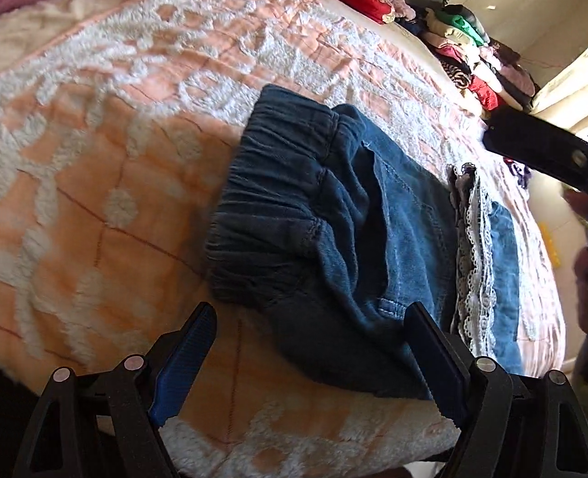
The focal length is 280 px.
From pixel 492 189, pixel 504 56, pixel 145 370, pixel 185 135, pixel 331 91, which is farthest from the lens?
pixel 504 56

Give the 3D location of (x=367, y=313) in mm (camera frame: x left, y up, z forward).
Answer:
(-27, -28, 100)

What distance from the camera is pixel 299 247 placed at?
9.2cm

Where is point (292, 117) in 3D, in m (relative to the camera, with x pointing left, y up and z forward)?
(0.001, 0.051, 0.110)

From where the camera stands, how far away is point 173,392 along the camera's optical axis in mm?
70

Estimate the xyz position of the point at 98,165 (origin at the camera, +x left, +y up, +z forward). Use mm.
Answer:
(95, 35, 109)

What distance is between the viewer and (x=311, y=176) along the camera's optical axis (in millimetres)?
109

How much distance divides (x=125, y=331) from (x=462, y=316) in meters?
0.212

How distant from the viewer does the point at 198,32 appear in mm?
201

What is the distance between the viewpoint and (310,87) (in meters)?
0.239

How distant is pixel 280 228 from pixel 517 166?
1840 millimetres

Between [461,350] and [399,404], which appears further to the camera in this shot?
[399,404]

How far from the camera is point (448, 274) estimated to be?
7.64 inches

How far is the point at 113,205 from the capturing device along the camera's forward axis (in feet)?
0.361

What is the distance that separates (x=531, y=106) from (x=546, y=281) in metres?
1.810

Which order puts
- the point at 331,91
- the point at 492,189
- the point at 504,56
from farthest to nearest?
the point at 504,56, the point at 492,189, the point at 331,91

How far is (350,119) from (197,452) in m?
0.168

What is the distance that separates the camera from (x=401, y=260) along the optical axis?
13.8 cm

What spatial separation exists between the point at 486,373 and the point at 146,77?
0.756ft

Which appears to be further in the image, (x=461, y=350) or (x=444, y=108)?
(x=444, y=108)

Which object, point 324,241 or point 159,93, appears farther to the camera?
point 159,93

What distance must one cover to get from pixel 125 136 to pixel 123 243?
5.4 cm

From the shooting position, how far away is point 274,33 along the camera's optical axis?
0.828 ft
